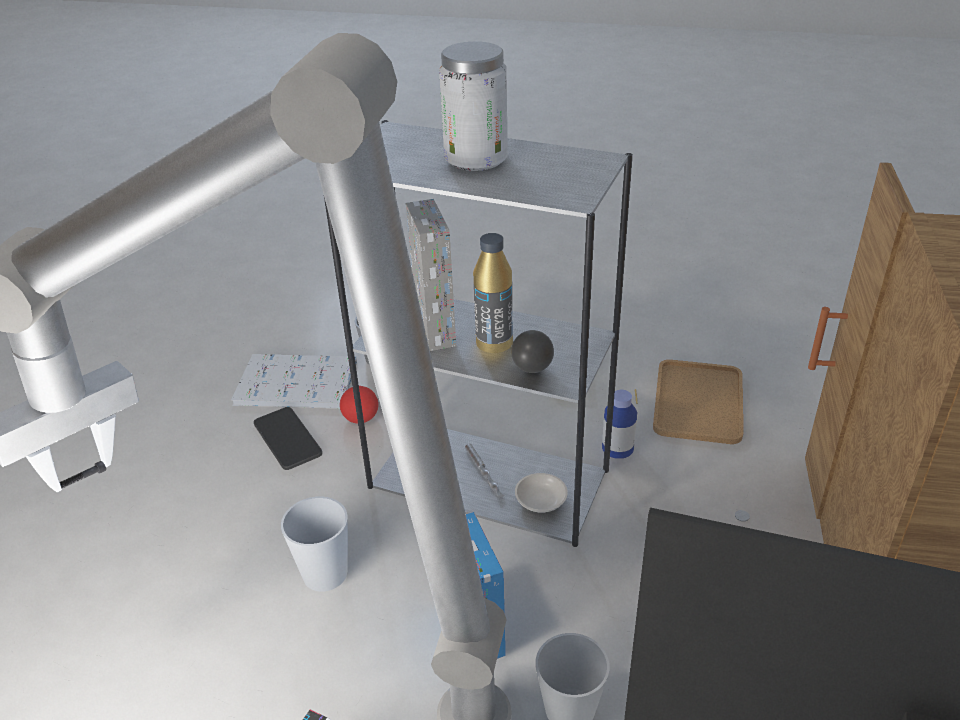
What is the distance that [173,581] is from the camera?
1285 millimetres

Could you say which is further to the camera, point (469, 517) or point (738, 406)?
point (738, 406)

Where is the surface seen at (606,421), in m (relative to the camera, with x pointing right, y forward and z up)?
(0.192, 1.370, -0.093)

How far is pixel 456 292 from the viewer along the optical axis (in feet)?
6.113

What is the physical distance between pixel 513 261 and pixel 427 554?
1153mm

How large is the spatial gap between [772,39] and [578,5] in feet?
2.250

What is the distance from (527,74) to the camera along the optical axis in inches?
112.64

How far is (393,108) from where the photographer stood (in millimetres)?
2670

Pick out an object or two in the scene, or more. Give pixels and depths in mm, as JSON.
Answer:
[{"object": "bottle", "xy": [493, 296], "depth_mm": 1183}]

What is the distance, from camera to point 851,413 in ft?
3.953

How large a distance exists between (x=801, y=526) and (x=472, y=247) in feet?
3.188

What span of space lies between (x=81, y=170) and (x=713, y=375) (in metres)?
1.749

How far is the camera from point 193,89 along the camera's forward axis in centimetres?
284.8

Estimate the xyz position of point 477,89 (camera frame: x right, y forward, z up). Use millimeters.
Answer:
(-3, 1020, 305)

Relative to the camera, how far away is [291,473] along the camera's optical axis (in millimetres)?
1452

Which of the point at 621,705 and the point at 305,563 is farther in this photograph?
the point at 305,563

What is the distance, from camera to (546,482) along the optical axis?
4.589 feet

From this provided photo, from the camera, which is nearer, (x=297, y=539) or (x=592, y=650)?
(x=592, y=650)
